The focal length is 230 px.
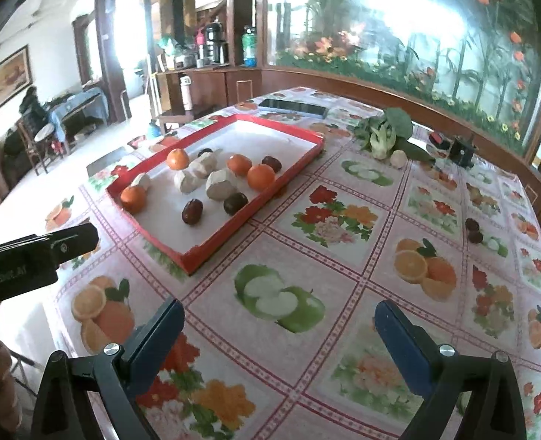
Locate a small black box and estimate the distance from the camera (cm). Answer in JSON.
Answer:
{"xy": [462, 149], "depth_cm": 37.3}

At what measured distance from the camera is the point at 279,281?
20.6cm

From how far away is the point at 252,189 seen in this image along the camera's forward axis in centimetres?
29.6

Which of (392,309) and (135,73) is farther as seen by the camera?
(135,73)

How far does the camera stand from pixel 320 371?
14.6 cm

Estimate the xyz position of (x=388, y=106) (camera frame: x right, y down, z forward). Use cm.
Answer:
(64.0, -63.9, 104.2)

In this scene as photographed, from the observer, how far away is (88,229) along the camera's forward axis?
0.115 m

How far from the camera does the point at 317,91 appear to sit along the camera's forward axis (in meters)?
0.663

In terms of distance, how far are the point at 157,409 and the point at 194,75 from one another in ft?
5.941

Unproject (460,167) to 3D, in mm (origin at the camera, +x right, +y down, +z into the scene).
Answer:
(439, -132, 391)

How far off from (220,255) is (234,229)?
0.098 ft

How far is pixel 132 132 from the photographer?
2390 mm

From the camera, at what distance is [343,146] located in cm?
39.6

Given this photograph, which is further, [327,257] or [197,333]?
[327,257]

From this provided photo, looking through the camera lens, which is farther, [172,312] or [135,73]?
[135,73]

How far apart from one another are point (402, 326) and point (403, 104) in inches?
51.50

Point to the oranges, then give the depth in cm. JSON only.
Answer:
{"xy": [260, 176], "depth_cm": 28.3}

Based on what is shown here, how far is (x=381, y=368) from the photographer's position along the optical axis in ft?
0.470

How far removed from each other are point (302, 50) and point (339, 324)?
1.508 m

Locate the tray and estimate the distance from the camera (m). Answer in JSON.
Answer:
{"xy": [219, 235], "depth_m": 0.213}
